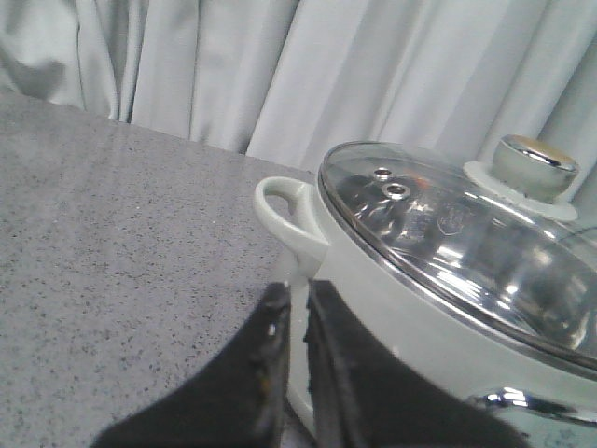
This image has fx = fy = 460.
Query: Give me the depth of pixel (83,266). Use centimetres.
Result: 35.7 centimetres
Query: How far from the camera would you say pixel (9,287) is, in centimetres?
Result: 31.6 centimetres
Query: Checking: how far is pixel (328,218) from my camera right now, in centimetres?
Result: 25.3 centimetres
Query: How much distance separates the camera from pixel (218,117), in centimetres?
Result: 64.2 centimetres
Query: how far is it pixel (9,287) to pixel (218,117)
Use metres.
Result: 0.381 metres
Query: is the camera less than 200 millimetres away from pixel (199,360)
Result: No
